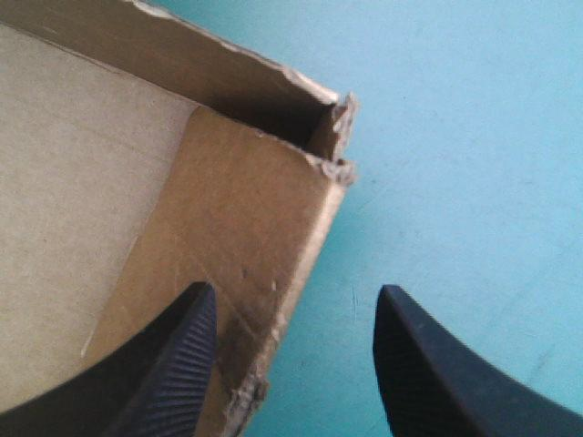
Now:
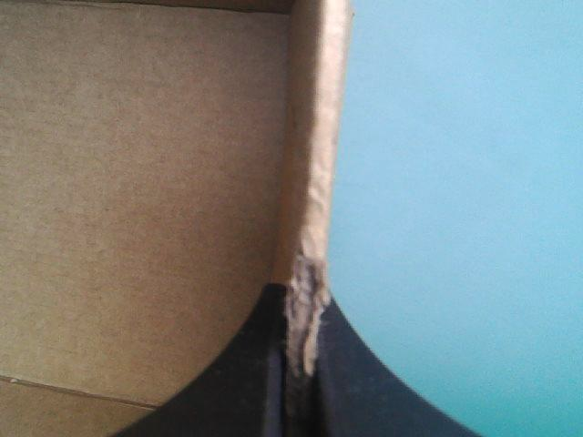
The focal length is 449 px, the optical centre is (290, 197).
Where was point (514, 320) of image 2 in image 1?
out of view
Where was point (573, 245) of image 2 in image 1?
out of view
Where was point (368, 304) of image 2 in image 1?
out of view
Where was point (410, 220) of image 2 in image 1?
out of view
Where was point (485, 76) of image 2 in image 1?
out of view
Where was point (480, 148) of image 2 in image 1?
out of view
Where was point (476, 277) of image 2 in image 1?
out of view
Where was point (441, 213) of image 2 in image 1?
out of view
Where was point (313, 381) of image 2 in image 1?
on the gripper
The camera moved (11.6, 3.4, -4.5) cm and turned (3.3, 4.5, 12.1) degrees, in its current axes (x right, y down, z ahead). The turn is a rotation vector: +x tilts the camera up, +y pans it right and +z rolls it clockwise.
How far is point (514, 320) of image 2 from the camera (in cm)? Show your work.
In image 1: out of view, so can't triangulate
Depth ≈ 28.4 cm
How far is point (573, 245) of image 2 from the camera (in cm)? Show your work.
In image 1: out of view, so can't triangulate
Depth ≈ 28.6 cm
